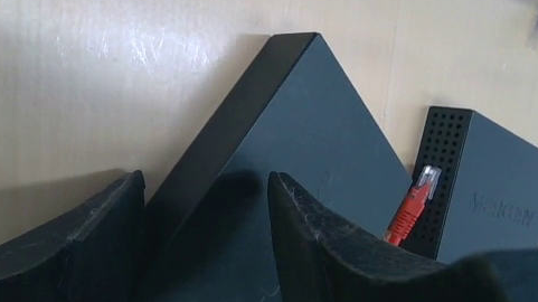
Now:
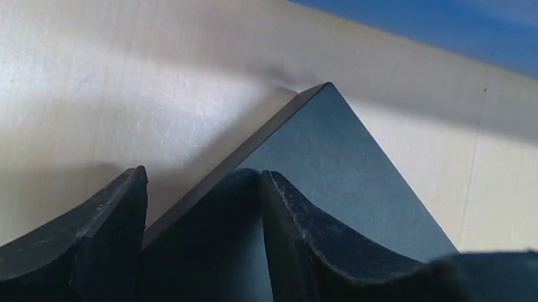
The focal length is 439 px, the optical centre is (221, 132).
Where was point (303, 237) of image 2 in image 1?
on the gripper
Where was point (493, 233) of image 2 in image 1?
[418, 59]
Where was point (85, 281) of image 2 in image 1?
on the gripper
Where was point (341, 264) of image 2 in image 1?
on the gripper
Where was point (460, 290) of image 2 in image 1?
on the gripper
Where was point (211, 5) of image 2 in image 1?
out of view
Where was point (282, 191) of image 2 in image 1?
on the gripper
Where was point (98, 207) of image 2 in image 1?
on the gripper
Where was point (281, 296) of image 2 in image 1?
on the gripper
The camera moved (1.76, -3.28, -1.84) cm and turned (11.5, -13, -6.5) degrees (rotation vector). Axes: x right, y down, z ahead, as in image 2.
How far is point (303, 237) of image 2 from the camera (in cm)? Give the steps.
Match in image 1: it moves with the camera, so can't triangulate
Estimated depth ≈ 8.7 cm
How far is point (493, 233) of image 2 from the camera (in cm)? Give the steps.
Match in image 1: (418, 59)
Lens distortion: small
With the camera's turn undone = (418, 59) rotated by (-11.5, 13, 6.5) degrees = (554, 176)
Disparity in x = 554 − 493 = 61 px
Pixels from centre = 554 − 221 = 333 px
Depth = (focal length × move right − pixels from centre × move ahead) ÷ disparity = (439 × 1.76 − 333 × (-1.84)) ÷ 61 = (772.64 − (-612.72)) ÷ 61 = 1385.36 ÷ 61 = 22.7 cm
